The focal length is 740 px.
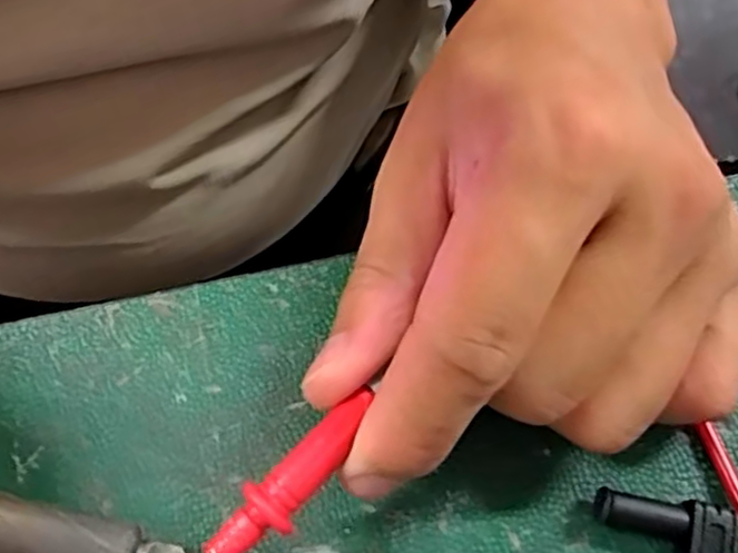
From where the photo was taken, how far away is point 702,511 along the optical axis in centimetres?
16.1

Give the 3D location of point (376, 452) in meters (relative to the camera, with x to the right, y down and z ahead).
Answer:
(0.001, 0.034, 0.141)

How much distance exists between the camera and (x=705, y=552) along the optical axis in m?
0.16

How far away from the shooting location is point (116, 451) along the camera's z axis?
0.585 ft

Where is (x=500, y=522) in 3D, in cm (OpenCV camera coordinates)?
(3.0, 5.8, 17.1)

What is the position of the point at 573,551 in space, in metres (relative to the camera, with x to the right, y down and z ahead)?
(0.046, 0.063, 0.168)

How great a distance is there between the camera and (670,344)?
5.94 inches

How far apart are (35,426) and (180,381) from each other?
0.123ft

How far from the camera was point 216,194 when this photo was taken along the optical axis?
1.029 feet

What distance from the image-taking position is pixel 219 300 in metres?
0.19

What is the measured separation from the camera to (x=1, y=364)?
0.19 m

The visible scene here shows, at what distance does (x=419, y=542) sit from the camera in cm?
16.9

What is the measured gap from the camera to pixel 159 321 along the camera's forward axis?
19.2cm
